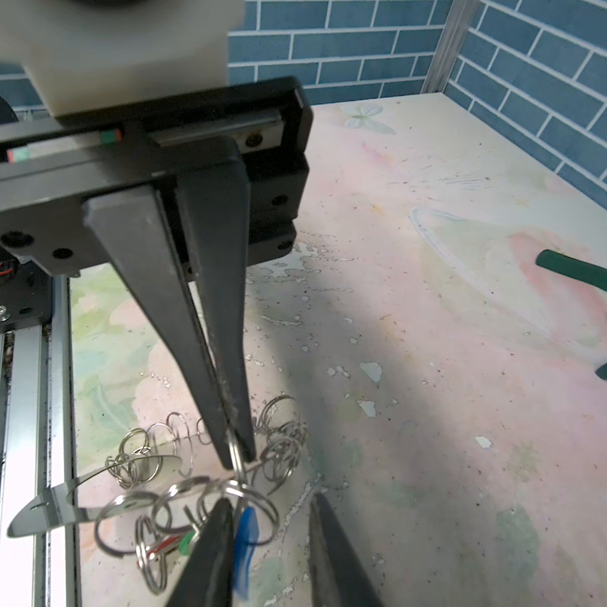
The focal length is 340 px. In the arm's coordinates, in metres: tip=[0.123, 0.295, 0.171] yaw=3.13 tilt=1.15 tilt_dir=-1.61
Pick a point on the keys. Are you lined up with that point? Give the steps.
Keys: at (246, 542)
Going straight down, the gripper lands at: (247, 572)
Offset right in the image ≈ -0.004 m
Offset up in the image ≈ -0.005 m (measured parallel to the ground, though from here the point appears above the landing spot)
Image right, in the arm's axes = (cos(yaw), sin(yaw)) = (cos(3.13), sin(3.13)) = (-1.000, 0.012)
Image up, in the arm's axes = (-sin(yaw), cos(yaw)) = (-0.012, -1.000)
Move = offset right * image right + offset up * image up = -0.004 * (-1.000, 0.012) + (-0.005) * (-0.012, -1.000) = (0.004, 0.005) m
Target = tip + move = (0.123, 0.295) + (0.004, 0.005) = (0.127, 0.300) m
Length of the move = sqrt(0.004^2 + 0.005^2) = 0.006 m
Lined up (within 0.02 m)? 0.006 < 0.02, so yes
